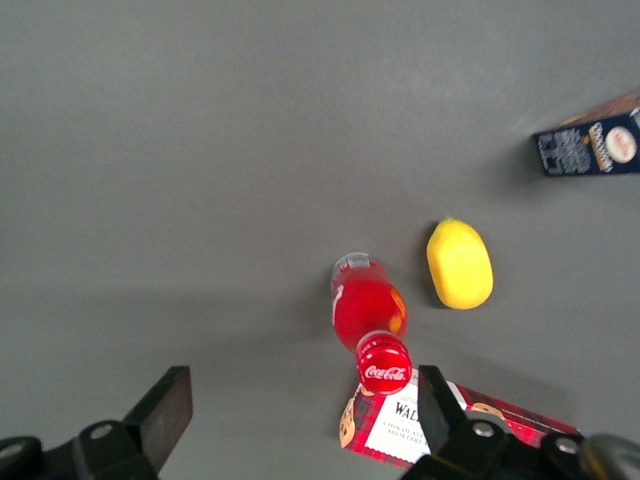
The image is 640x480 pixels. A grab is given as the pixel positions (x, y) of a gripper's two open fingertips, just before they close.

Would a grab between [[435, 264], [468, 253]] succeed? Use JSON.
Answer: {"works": false, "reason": "too_narrow"}

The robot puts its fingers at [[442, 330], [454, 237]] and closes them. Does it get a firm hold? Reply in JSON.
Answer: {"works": false, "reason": "finger_hits_object"}

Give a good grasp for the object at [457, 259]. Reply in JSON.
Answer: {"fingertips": [[444, 308], [457, 213]]}

